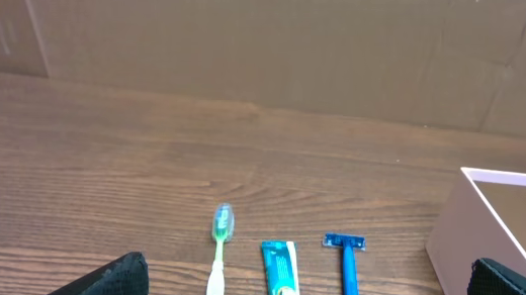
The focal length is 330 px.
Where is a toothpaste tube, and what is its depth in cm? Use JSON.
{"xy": [280, 254], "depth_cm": 30.1}
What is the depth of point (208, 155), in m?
0.44
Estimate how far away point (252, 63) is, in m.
0.57
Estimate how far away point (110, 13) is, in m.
0.52
